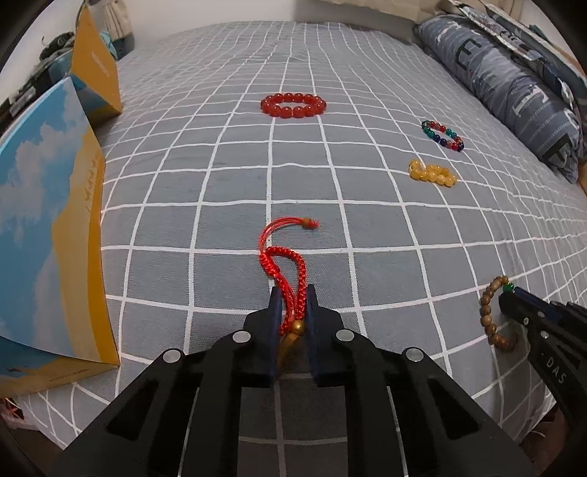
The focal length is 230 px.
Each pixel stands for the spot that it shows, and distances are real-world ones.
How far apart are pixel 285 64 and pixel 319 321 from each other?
0.504 m

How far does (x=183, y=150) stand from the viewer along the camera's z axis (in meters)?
0.184

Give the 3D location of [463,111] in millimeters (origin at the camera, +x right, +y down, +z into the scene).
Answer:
(398, -301, 343)

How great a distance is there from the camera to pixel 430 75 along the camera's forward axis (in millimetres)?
495

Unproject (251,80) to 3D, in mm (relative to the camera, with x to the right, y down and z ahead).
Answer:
(-68, -271, 307)

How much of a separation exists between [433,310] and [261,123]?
0.226m

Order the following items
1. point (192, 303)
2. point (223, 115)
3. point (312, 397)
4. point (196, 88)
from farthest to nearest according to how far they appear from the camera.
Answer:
point (196, 88) → point (223, 115) → point (192, 303) → point (312, 397)

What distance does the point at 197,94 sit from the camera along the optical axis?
0.273 m

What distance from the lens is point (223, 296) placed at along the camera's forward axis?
12.1 centimetres

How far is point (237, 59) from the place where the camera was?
16.37 inches

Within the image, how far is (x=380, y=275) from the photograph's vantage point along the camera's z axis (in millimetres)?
129

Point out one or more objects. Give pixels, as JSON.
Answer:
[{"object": "red cord bracelet", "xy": [284, 268]}]

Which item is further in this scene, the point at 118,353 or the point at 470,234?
the point at 470,234

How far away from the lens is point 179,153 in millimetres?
182

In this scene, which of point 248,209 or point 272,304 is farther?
point 248,209

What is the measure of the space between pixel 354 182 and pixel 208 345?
0.150m

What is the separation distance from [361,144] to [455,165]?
0.119 m

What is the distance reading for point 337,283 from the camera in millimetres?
127
